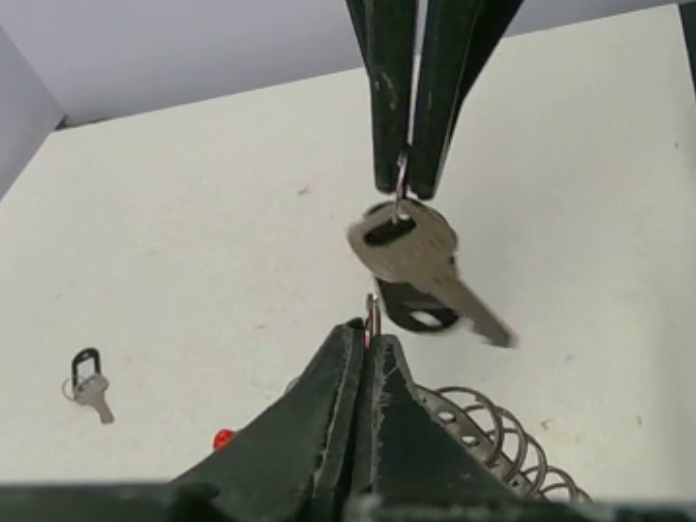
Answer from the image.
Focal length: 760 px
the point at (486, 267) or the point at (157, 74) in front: The point at (486, 267).
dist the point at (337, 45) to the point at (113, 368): 41.8 centimeters.
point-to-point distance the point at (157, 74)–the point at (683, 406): 69.6 centimeters.
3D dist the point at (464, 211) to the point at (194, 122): 36.6 centimeters.
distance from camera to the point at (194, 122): 80.6 centimeters.
